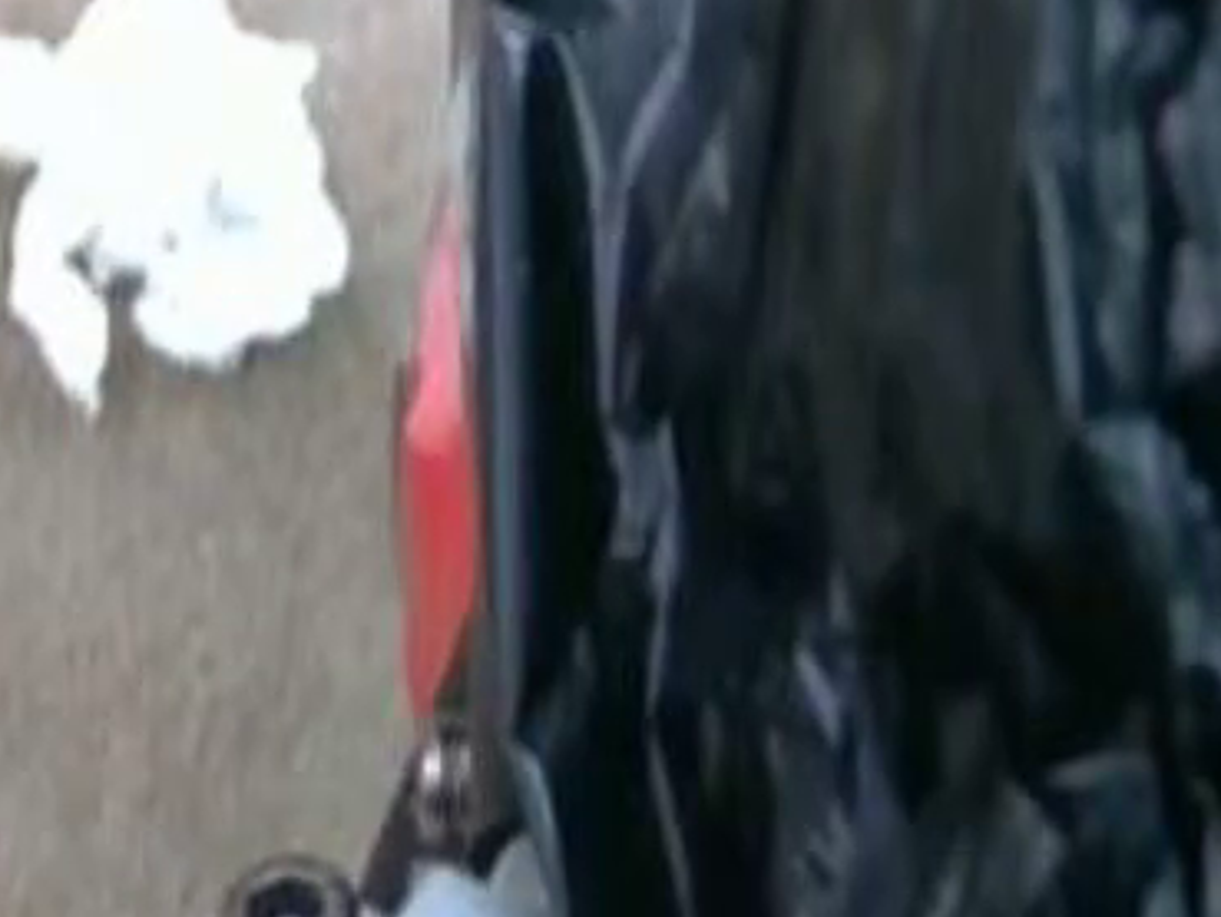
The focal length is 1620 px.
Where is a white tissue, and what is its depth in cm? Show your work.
Position in the image: (160, 163)
Edges: (14, 223), (310, 108)
Size in the image = sqrt((310 - 14)^2 + (223 - 108)^2) = 318 px
Real size ≈ 7.0 cm
Depth = focal length * real size / size in the image = 1620 * 7.0 / 318 = 35.7 cm
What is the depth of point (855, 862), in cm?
10.3
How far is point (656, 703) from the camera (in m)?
0.110
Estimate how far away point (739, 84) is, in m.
0.105
